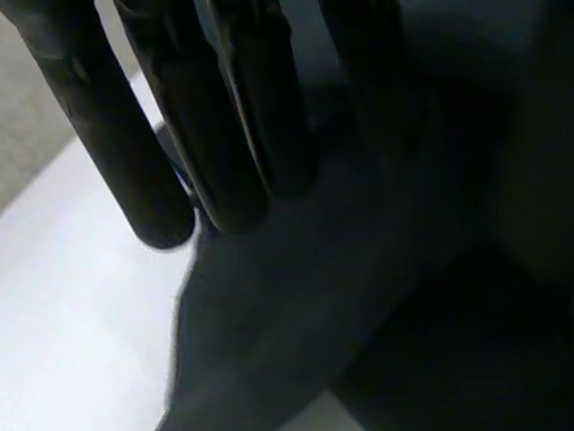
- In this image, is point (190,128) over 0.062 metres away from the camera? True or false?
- True.
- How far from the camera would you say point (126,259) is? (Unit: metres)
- ~0.356 metres.
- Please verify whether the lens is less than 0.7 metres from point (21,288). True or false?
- True.
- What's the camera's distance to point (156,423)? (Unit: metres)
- ~0.239 metres.
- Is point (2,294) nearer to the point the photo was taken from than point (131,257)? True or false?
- False.
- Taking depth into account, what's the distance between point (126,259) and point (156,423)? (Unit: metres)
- ~0.136 metres.
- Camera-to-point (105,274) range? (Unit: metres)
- ~0.359 metres.
